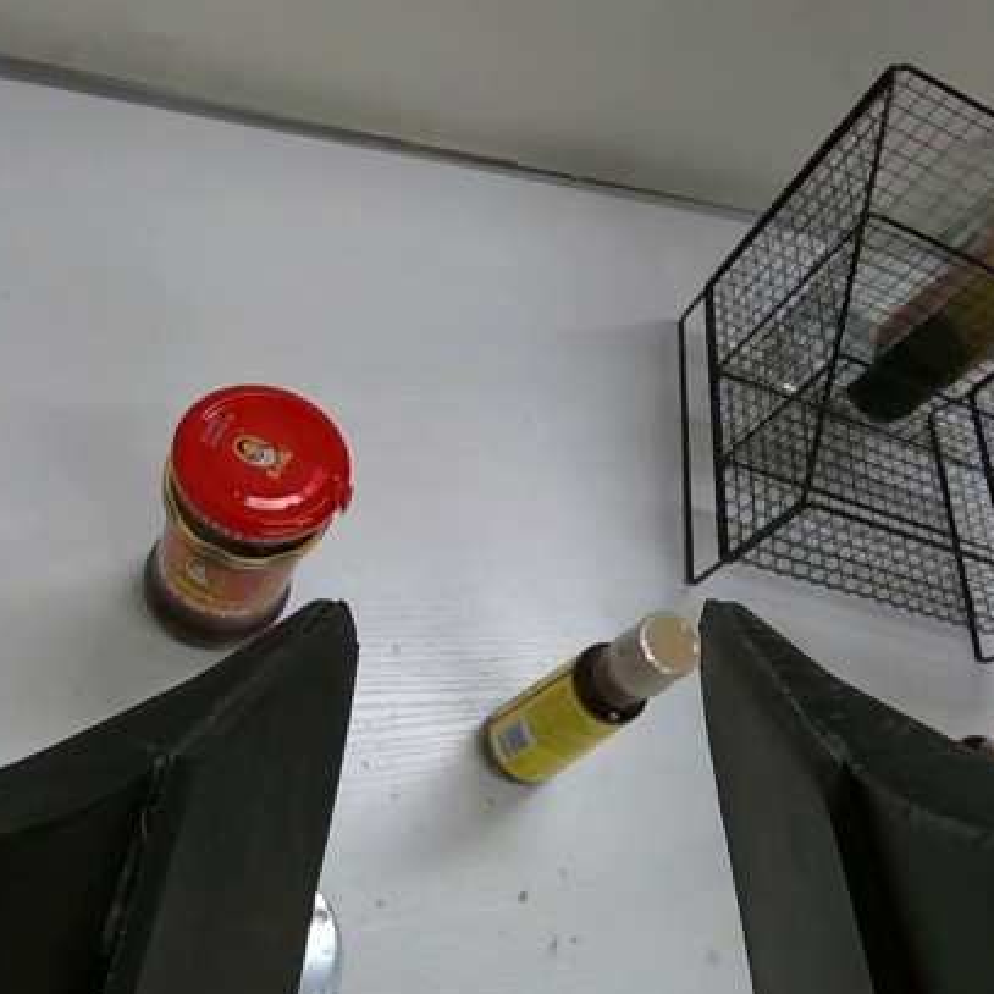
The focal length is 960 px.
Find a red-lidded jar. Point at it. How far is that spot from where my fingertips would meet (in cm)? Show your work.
Where the fingertips would meet: pixel (525, 619), depth ≈ 14.9 cm
Red-lidded jar: pixel (255, 487), depth ≈ 34.6 cm
Ahead = object depth - fingertip depth = 34.6 - 14.9 = 19.7 cm
Right of the fingertips ≈ -10.6 cm
Down from the fingertips ≈ -2.6 cm
Total distance = √(ahead² + right² + down²) = √(19.7² + (-10.6)² + (-2.6)²) = 22.5 cm
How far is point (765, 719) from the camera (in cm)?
10.1
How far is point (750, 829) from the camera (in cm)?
10.9
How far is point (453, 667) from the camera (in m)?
0.497
